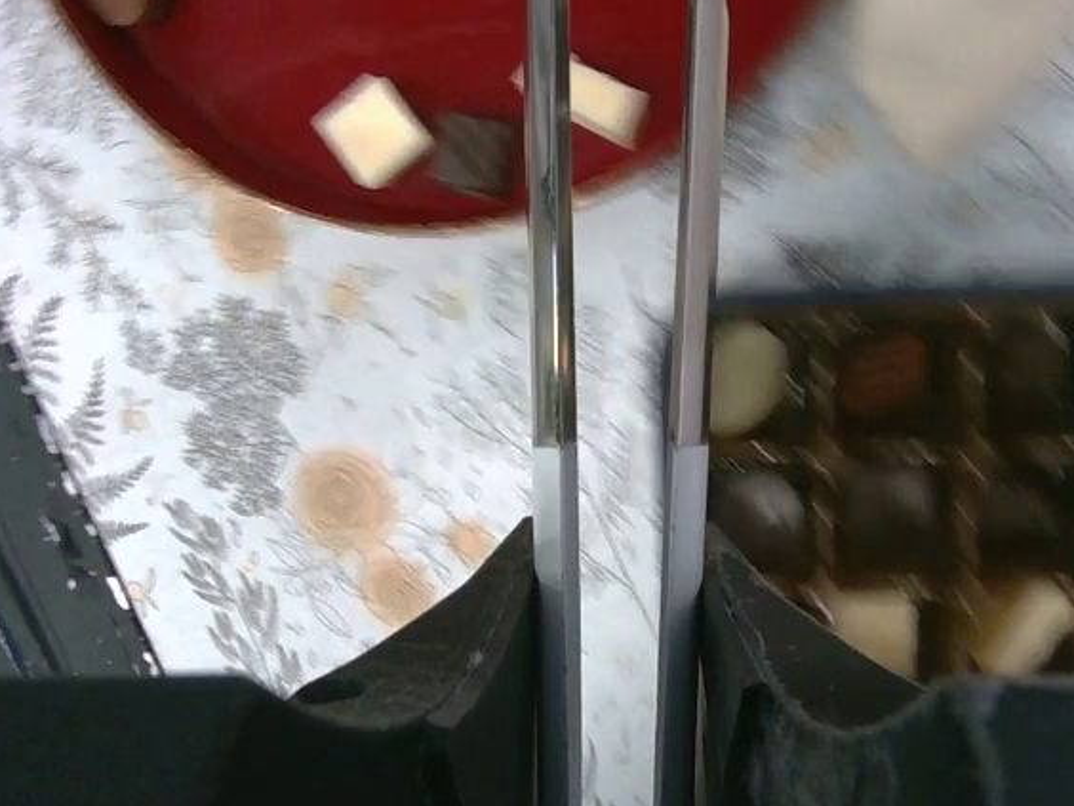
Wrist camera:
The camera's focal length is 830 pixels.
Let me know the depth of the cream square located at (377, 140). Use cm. approx. 27 centimetres
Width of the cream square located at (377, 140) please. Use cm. approx. 3 centimetres
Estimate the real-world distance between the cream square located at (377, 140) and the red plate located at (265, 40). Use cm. approx. 6 centimetres
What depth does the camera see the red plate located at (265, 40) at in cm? approx. 29 centimetres
